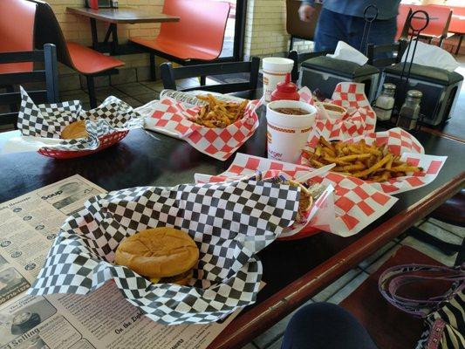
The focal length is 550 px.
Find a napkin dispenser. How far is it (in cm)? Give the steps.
Position in the image: (430, 88)
Edge pixels: (385, 69), (455, 102)
Apparent size = √((455 - 385)² + (102 - 69)²) = 77 px
Real size ≈ 19.1 cm
Depth = focal length · real size / apparent size = 550 · 19.1 / 77 = 136.4 cm
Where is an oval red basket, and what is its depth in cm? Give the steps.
Position in the image: (84, 153)
Edge pixels: (38, 153), (128, 132)
Apparent size = √((128 - 38)² + (153 - 132)²) = 92 px
Real size ≈ 17.7 cm
Depth = focal length · real size / apparent size = 550 · 17.7 / 92 = 105.8 cm
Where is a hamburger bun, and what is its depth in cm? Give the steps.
Position in the image: (159, 254)
Edge pixels: (116, 250), (198, 257)
Apparent size = √((198 - 116)² + (257 - 250)²) = 82 px
Real size ≈ 11.4 cm
Depth = focal length · real size / apparent size = 550 · 11.4 / 82 = 76.5 cm
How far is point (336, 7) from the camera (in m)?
1.85
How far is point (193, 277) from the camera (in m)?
0.78
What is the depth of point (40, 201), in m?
0.91
